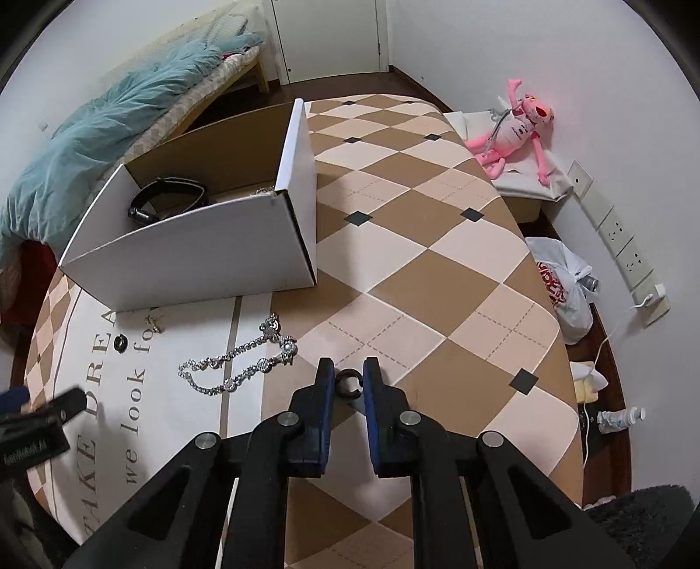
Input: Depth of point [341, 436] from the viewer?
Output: Approximately 4.6 inches.
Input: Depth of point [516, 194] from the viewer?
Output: Approximately 21.8 inches.
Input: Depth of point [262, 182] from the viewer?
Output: Approximately 8.4 inches.
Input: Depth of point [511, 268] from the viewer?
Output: Approximately 6.0 inches.
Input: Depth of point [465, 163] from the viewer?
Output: Approximately 8.2 inches.
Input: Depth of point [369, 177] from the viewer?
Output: Approximately 8.1 inches.
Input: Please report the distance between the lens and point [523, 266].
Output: Approximately 5.9 inches.
